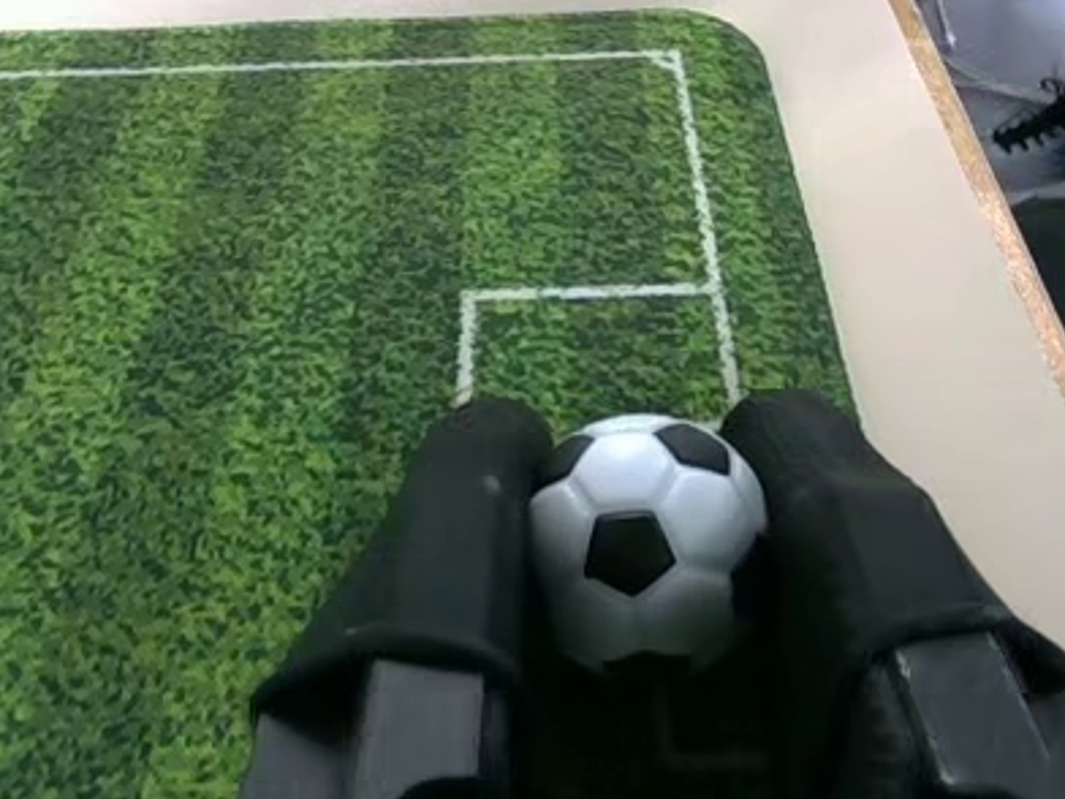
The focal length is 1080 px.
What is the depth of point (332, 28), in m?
0.167
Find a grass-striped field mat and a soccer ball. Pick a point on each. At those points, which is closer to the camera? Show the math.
Grass-striped field mat: at (99, 417), depth ≈ 11.7 cm
Soccer ball: at (639, 536), depth ≈ 7.9 cm
Comparison: 7.9 < 11.7
Closer: soccer ball
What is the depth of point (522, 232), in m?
0.132
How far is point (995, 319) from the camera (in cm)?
12.1
